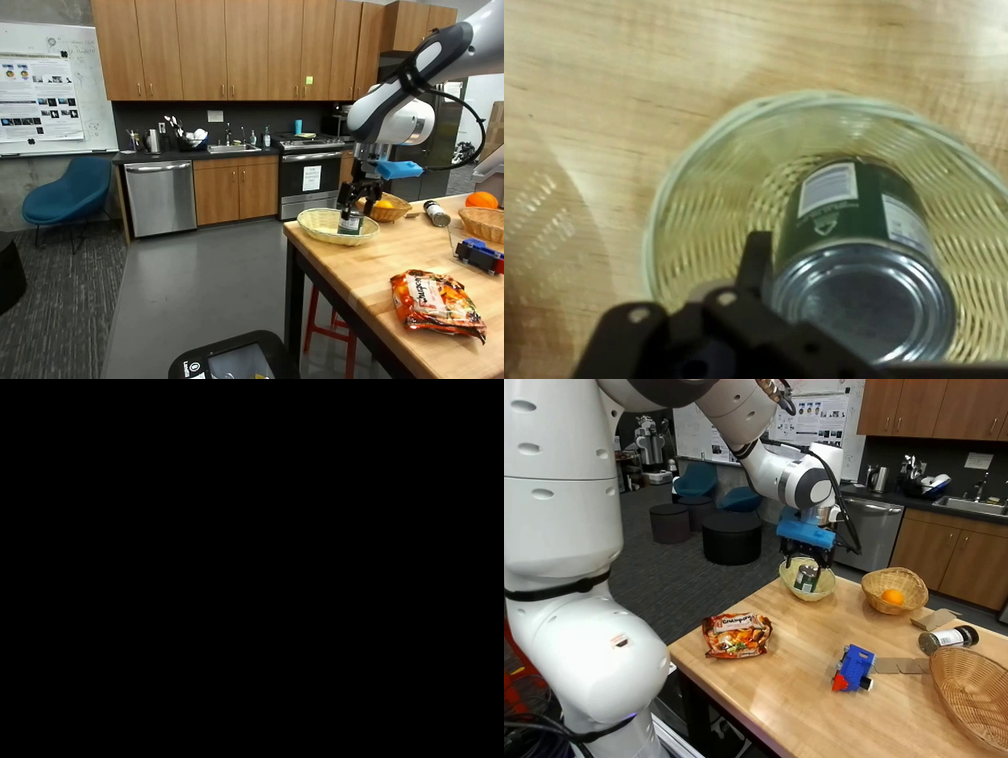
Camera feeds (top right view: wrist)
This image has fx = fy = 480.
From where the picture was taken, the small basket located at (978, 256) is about 22.6 cm away.
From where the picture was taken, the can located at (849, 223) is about 15.8 cm away.
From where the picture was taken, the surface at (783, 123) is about 18.8 cm away.
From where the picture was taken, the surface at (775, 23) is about 21.4 cm away.
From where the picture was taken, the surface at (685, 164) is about 18.3 cm away.
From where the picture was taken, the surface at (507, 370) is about 29.1 cm away.
